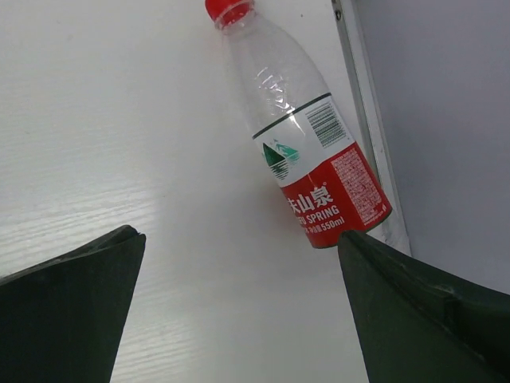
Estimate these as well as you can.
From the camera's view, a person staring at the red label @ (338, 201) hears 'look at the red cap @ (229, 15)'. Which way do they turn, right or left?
left
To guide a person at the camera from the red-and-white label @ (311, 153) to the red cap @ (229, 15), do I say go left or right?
left
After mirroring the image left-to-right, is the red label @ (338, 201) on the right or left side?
left
